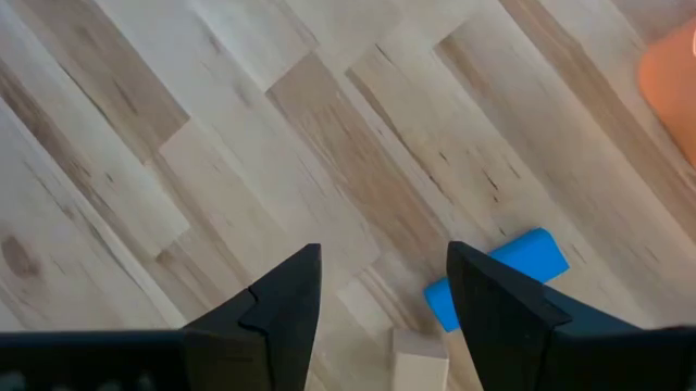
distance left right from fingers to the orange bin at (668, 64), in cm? About 14.3 centimetres to the right.
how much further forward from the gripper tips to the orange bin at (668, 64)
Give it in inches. The orange bin at (668, 64): 3.5 inches.
